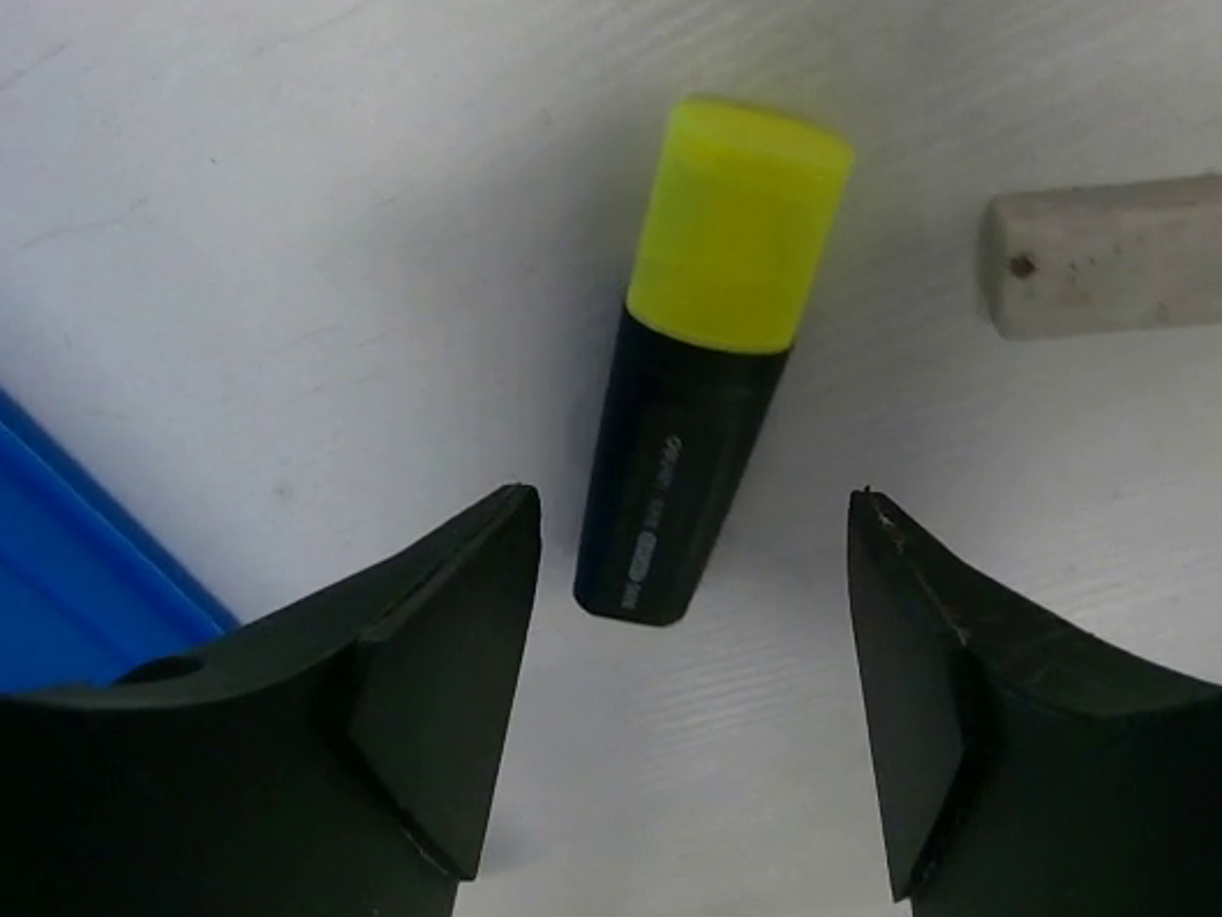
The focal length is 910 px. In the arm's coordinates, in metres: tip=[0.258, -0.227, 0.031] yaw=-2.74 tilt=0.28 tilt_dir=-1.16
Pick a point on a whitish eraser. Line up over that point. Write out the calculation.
Whitish eraser: pixel (1190, 248)
Where the gripper would land: (690, 477)
Offset right in the image ≈ 0.074 m
Offset up in the image ≈ 0.043 m
Image right, in the arm's axes = (cos(yaw), sin(yaw)) = (cos(-2.74), sin(-2.74)) = (-0.920, -0.391)
Image up, in the arm's axes = (-sin(yaw), cos(yaw)) = (0.391, -0.920)
Move = offset right × image right + offset up × image up = 0.074 × (-0.920, -0.391) + 0.043 × (0.391, -0.920) = (-0.051, -0.068) m
Goal = tip + move = (0.258, -0.227) + (-0.051, -0.068) = (0.207, -0.295) m
Length of the move = √((-0.051)² + (-0.068)²) = 0.085 m
Lined up already (within 0.02 m)? 0.085 ≥ 0.02, so no
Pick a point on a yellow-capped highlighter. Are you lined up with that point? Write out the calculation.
Yellow-capped highlighter: pixel (696, 400)
Where the gripper would land: (690, 477)
Offset right in the image ≈ 0.001 m
Offset up in the image ≈ 0.017 m
Image right, in the arm's axes = (cos(yaw), sin(yaw)) = (cos(-2.74), sin(-2.74)) = (-0.920, -0.391)
Image up, in the arm's axes = (-sin(yaw), cos(yaw)) = (0.391, -0.920)
Move = offset right × image right + offset up × image up = 0.001 × (-0.920, -0.391) + 0.017 × (0.391, -0.920) = (0.006, -0.016) m
Goal = tip + move = (0.258, -0.227) + (0.006, -0.016) = (0.264, -0.243) m
Length of the move = √(0.006² + (-0.016)²) = 0.017 m
Lined up (within 0.02 m)? 0.017 < 0.02, so yes
